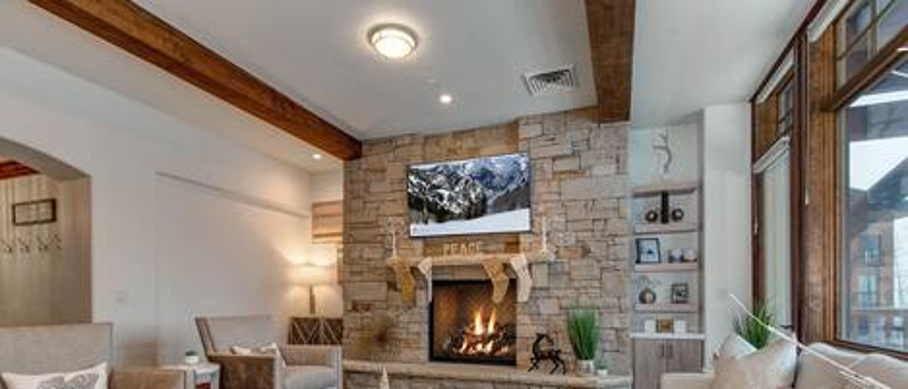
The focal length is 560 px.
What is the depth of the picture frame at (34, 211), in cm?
521.9
